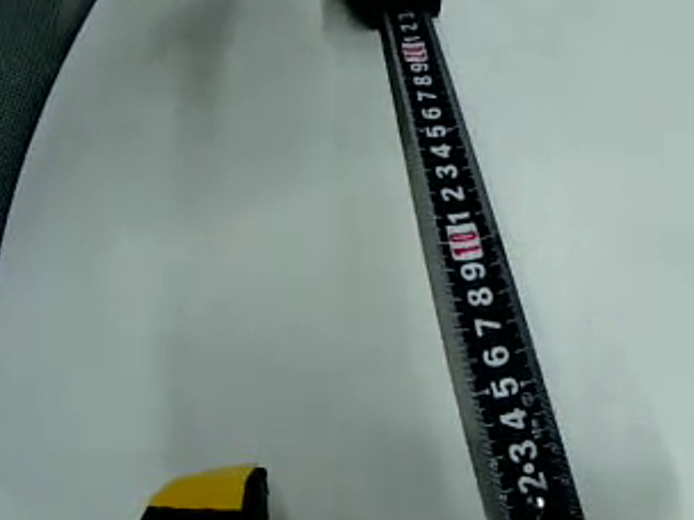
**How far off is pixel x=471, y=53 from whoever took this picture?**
207 millimeters

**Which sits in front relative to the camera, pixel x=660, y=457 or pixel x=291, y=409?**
pixel x=660, y=457

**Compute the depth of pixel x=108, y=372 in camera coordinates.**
191 millimeters

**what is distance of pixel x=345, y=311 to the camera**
172 millimeters

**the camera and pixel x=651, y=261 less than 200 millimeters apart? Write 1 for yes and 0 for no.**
1

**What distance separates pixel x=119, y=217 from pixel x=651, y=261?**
236 millimeters

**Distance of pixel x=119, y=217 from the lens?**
223 millimeters

